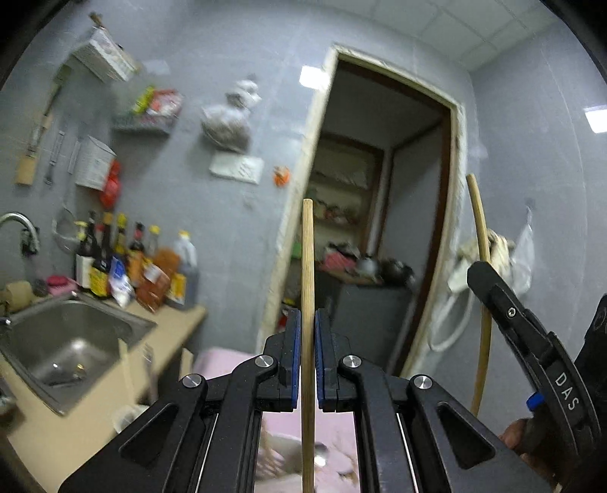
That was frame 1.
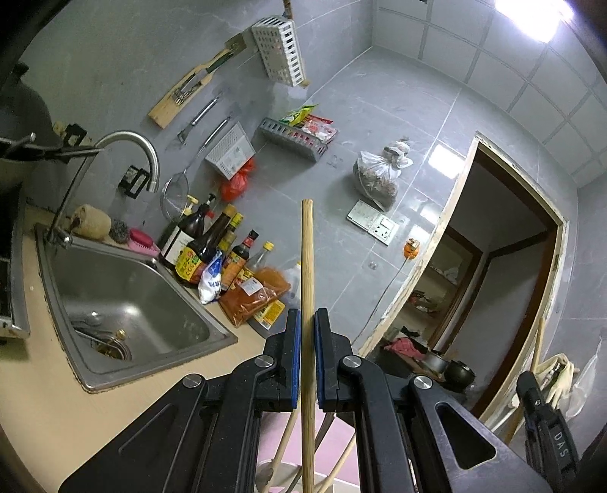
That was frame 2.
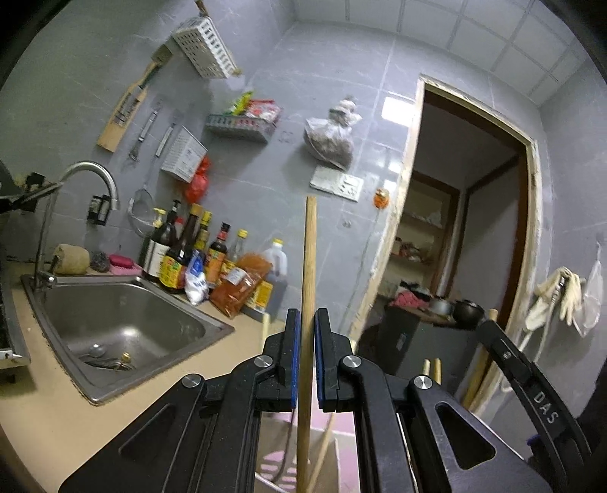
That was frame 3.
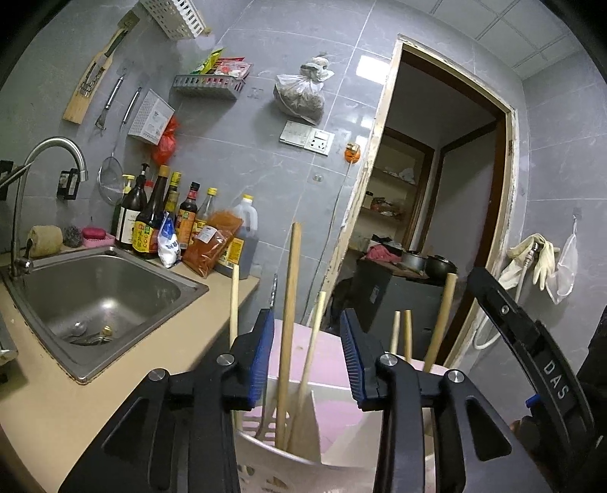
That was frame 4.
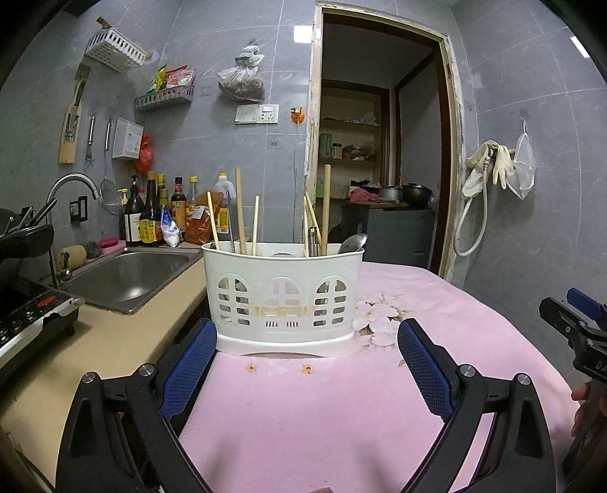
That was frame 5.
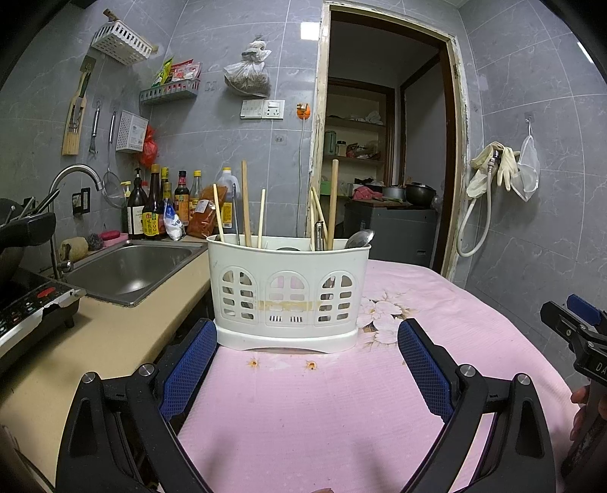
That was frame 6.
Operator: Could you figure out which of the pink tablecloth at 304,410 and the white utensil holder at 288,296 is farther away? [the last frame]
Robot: The white utensil holder.
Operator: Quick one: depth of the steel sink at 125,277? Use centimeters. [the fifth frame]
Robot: 60.5 cm.
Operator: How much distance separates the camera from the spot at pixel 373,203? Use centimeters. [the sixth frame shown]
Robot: 128.3 cm.
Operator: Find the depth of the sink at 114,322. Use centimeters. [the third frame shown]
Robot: 44.6 cm.
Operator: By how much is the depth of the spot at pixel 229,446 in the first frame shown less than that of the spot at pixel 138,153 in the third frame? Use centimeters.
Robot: 46.0 cm.
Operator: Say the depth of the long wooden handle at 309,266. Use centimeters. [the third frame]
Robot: 14.5 cm.
